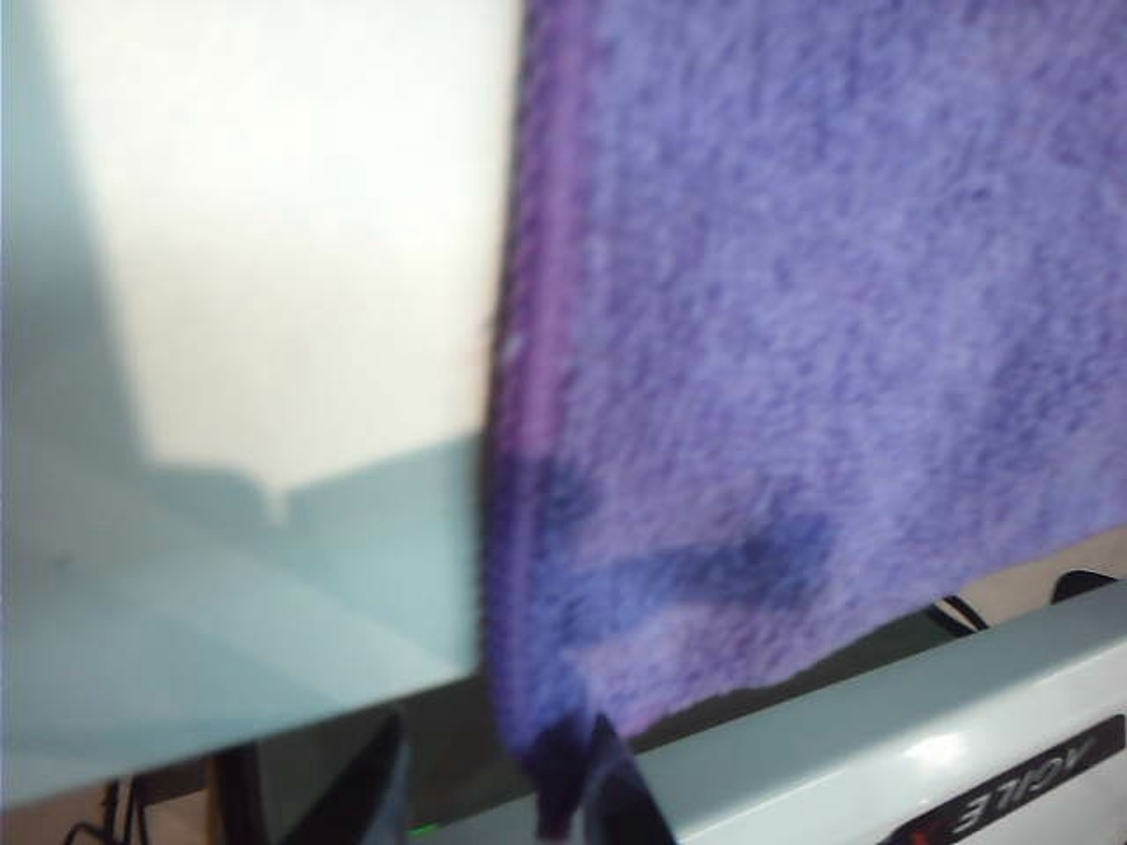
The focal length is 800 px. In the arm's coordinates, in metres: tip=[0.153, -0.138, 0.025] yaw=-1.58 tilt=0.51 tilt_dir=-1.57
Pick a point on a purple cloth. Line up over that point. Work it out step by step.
Purple cloth: at (812, 351)
Spot straight below the gripper: (498, 741)
Error right in the picture ≈ 0.036 m
Error up in the picture ≈ 0.046 m
Picture right, in the arm's axes = (cos(yaw), sin(yaw)) = (cos(-1.58), sin(-1.58)) = (-0.009, -1.000)
Picture up, in the arm's axes = (-sin(yaw), cos(yaw)) = (1.000, -0.009)
Move = error right × picture right + error up × picture up = 0.036 × (-0.009, -1.000) + 0.046 × (1.000, -0.009) = (0.046, -0.036) m
Target = tip + move = (0.153, -0.138) + (0.046, -0.036) = (0.199, -0.174) m
Length of the move = √(0.046² + (-0.036)²) = 0.058 m
Lined up to begin with (within 0.02 m)? 0.058 ≥ 0.02, so no
